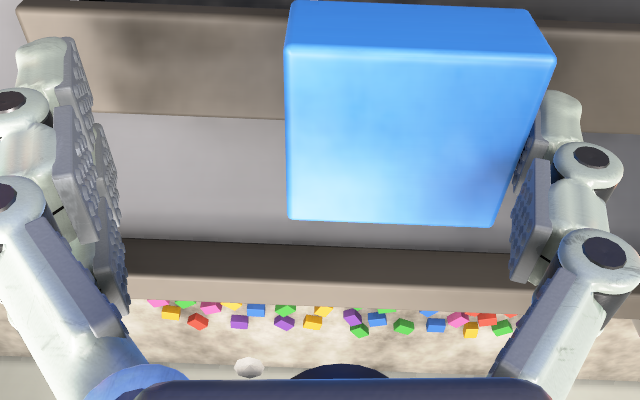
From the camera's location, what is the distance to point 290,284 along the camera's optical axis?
0.21 m

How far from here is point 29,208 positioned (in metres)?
0.08

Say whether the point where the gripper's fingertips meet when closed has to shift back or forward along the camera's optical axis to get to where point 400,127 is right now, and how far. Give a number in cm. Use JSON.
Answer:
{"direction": "back", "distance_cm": 2.1}

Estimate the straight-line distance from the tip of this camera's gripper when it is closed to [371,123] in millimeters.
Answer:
27

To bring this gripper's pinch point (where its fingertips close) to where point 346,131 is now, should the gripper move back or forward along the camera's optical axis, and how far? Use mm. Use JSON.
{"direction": "back", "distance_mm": 20}

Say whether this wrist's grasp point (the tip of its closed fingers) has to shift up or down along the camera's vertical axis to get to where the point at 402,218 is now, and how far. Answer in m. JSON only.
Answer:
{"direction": "down", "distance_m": 0.030}

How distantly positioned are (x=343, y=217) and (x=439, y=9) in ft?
0.20

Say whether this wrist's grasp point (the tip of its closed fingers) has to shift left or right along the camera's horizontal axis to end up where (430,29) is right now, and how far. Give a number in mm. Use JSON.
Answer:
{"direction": "right", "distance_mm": 27}

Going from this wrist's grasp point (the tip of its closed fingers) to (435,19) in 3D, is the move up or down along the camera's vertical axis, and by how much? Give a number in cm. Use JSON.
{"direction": "up", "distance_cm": 1.8}

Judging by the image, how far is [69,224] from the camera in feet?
0.32

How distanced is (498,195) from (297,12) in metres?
0.07

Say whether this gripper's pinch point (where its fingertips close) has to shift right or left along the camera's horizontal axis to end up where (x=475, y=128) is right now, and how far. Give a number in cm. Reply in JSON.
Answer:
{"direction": "right", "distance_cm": 3.9}

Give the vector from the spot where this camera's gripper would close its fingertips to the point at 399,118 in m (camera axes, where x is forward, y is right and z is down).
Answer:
(-0.023, 0.021, 0.005)

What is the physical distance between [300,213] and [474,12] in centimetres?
6.9

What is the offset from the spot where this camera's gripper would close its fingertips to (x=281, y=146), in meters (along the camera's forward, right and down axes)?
(0.046, -0.012, 0.005)

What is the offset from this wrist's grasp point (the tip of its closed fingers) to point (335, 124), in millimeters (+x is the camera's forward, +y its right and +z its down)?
(-21, 6, 6)

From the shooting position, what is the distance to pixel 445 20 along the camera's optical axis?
12.0cm

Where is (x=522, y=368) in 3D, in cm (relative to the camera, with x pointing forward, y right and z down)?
(7.9, 3.2, 2.6)

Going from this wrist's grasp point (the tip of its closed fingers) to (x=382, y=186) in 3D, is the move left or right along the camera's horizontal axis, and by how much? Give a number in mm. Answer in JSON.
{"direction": "right", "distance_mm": 19}

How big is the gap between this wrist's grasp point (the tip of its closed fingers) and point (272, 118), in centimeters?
2.5
